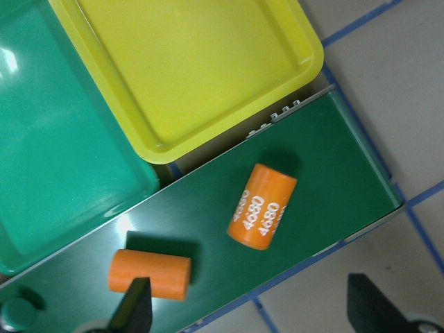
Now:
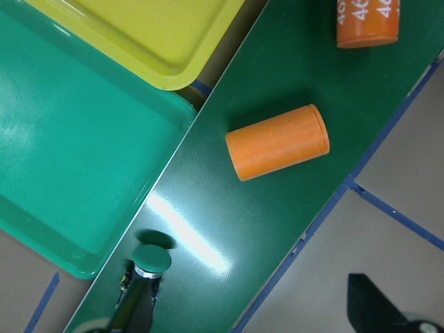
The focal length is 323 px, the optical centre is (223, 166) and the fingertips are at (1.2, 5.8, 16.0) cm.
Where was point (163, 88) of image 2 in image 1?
[142, 157]
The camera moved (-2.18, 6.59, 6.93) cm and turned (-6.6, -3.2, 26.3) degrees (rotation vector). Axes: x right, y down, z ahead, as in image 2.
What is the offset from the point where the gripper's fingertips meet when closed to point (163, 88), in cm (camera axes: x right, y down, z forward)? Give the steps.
In image 1: (142, 157)
Lens distortion: small
Corrected for the turn = (142, 157) rotated by (6.6, 3.2, -26.3) degrees = (156, 154)
Disparity in y = 154 - 88 = 66 px
Pixels from centre = 154 - 166 = -12 px
Depth = (focal length * move down - pixels from centre * move ahead) / disparity = (323 * 6.59 - (-12) * 6.93) / 66 = (2128.57 - (-83.16)) / 66 = 2211.73 / 66 = 33.5 cm
Right of the camera = (x - centre x) * depth / focal length = (163 - 223) * 33.5 / 323 = -6.2 cm
Down from the camera = (y - centre y) * depth / focal length = (88 - 166) * 33.5 / 323 = -8.1 cm
Offset = (right, down, depth) - fingertips = (-6.2, -8.1, 33.5) - (1.2, 5.8, 16.0) = (-7.4, -13.9, 17.5) cm
Between the fingers? no
